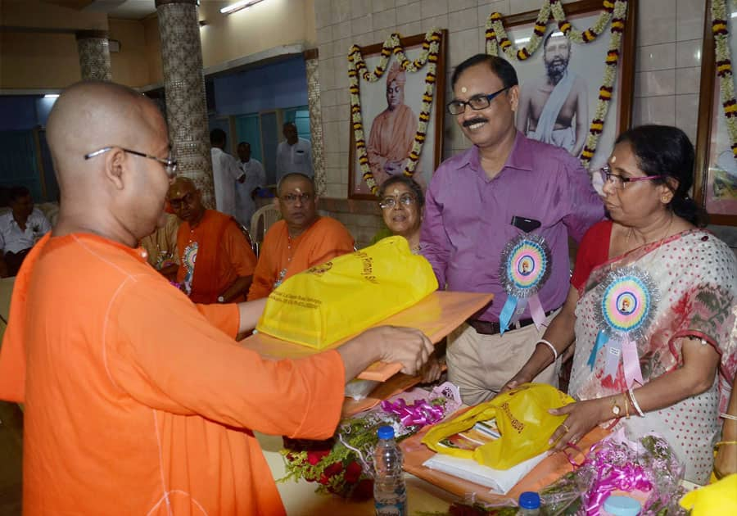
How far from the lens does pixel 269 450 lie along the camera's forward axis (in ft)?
7.06

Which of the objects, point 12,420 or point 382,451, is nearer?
point 382,451

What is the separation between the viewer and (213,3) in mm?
10969

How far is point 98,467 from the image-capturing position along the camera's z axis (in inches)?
49.4

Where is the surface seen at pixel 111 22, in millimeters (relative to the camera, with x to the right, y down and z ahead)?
(-5541, -5082, 13398)

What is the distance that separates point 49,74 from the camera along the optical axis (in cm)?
1323

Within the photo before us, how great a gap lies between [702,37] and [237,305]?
3.38 m

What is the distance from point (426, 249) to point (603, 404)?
1.20m

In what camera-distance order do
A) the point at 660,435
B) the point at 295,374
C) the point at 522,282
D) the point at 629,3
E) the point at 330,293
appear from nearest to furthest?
the point at 295,374 < the point at 330,293 < the point at 660,435 < the point at 522,282 < the point at 629,3

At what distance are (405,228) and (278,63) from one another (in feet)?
28.2

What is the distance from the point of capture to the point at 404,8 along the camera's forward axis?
216 inches

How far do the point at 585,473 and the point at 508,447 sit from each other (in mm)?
217

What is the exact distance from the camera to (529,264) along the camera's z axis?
8.52ft

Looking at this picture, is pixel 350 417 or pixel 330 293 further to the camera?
pixel 350 417

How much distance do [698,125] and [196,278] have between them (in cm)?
349

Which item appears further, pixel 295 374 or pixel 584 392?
pixel 584 392

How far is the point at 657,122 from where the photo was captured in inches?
158

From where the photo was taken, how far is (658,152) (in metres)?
2.06

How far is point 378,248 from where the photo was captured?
1.95 m

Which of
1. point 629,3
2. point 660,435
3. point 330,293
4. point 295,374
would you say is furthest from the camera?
point 629,3

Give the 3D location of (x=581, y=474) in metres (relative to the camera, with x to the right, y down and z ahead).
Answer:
(0.57, 0.58, 1.67)

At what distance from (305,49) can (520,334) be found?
7110 mm

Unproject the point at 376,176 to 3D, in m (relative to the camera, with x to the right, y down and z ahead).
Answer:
(0.08, -0.79, 6.04)
